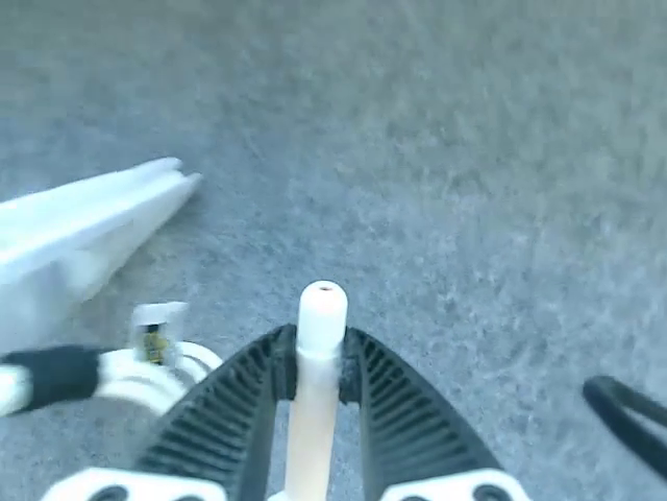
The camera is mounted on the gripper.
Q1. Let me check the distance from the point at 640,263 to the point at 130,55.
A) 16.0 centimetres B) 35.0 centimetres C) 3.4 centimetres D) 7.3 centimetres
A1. B

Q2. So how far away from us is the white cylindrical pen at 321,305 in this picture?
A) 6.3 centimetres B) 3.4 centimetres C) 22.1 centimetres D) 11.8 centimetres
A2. D

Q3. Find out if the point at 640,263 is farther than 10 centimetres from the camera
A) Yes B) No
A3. A

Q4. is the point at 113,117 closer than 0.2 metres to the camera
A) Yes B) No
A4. B

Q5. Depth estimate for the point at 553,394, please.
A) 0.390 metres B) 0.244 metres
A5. B

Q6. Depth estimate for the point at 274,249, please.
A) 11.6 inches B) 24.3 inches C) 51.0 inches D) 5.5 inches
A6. A

